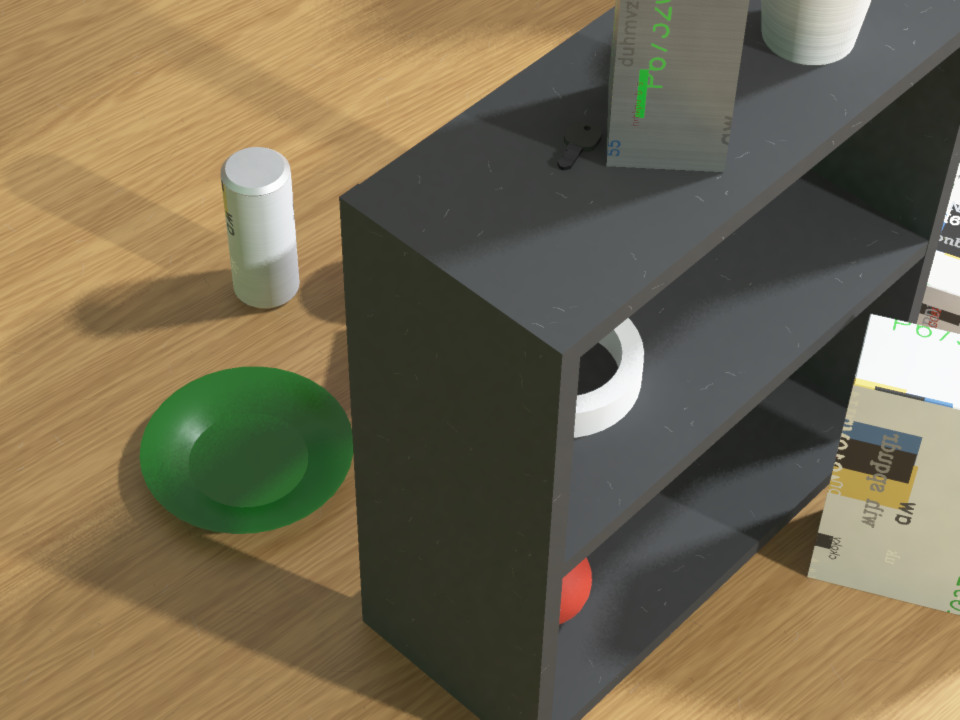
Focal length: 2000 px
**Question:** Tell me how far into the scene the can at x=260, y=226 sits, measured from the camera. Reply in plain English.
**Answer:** Around 1.53 meters.

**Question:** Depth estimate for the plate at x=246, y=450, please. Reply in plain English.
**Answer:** It's roughly 1.50 meters from the lens.

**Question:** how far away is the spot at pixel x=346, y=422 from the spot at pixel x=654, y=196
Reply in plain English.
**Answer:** Around 0.47 meters.

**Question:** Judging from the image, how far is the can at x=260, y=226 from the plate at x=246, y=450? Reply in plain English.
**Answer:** About 0.17 meters.

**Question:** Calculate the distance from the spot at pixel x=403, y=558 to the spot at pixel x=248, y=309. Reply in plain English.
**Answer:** Straight line: 0.37 meters.

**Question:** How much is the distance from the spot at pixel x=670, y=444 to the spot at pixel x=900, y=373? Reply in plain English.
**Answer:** Approximately 0.16 meters.

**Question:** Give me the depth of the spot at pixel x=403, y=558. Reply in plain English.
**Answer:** Roughly 1.30 meters from the viewpoint.

